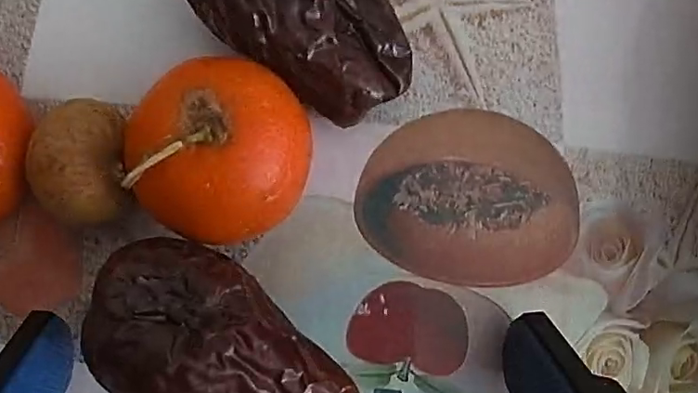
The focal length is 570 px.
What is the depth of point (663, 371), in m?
0.11
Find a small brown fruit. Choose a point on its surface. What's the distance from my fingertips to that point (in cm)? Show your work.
Where the fingertips would meet: at (288, 318), depth ~ 12.9 cm
Small brown fruit: at (77, 160), depth ~ 10.4 cm
Forward = object depth - fingertip depth = 10.4 - 12.9 = -2.5 cm
Right of the fingertips ~ -4.0 cm
Down from the fingertips ~ -3.7 cm
Straight-line distance = sqrt(forward**2 + right**2 + down**2) = sqrt((-2.5)**2 + (-4.0)**2 + (-3.7)**2) = 6.0 cm
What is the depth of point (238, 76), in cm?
10.1
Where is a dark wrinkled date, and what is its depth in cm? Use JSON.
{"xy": [208, 341], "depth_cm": 9.2}
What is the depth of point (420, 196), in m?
0.12
